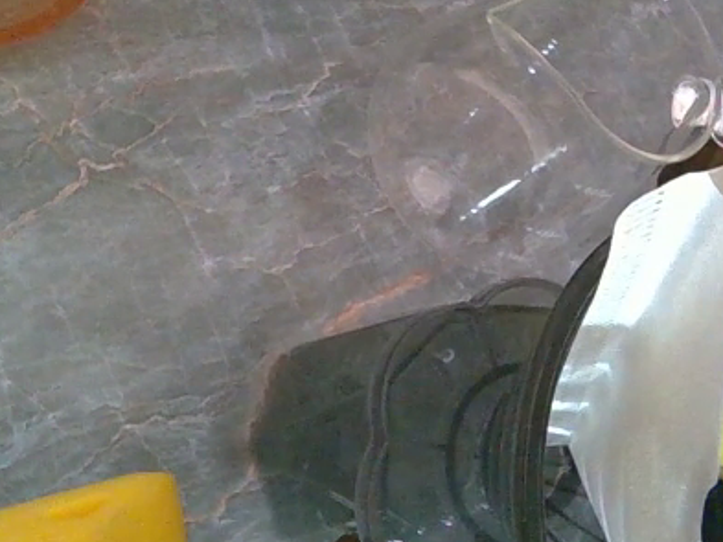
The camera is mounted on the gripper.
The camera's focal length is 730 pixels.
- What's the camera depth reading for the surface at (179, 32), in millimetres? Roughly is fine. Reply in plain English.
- Estimated at 282 mm.
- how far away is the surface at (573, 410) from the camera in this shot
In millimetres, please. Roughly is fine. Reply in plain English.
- Close to 116 mm.
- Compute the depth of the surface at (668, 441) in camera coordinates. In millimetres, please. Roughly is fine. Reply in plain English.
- It's about 99 mm away.
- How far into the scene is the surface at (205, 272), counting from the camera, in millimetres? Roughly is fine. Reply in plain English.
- About 270 mm.
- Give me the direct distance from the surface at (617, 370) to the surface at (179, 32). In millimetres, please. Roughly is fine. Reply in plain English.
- Roughly 231 mm.
